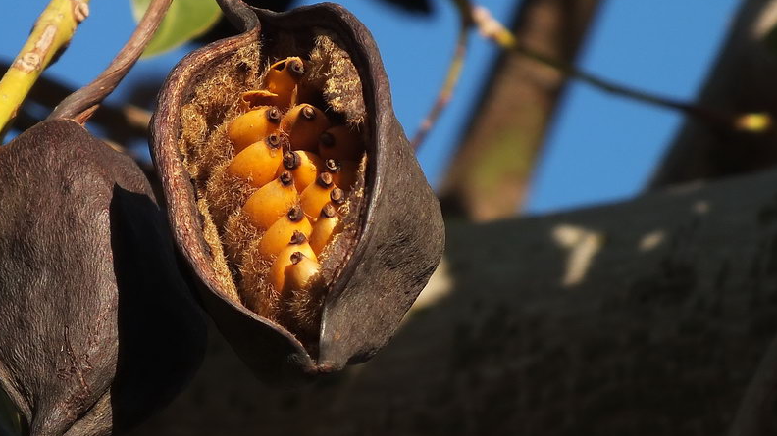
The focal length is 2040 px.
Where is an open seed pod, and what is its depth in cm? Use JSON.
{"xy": [338, 190], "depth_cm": 30.0}
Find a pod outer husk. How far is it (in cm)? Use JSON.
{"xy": [370, 254], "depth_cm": 28.2}
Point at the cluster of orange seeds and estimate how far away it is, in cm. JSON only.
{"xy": [292, 172], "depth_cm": 30.4}
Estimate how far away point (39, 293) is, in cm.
29.6
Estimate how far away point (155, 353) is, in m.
0.298
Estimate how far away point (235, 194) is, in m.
0.303
